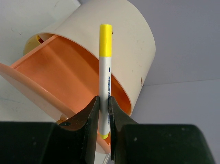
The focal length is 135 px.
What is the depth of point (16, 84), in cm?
15.7
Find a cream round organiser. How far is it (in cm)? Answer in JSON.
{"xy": [127, 38], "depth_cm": 22.3}
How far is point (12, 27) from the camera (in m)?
0.324
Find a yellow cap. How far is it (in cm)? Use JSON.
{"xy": [105, 41], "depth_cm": 12.7}
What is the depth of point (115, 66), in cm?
19.2
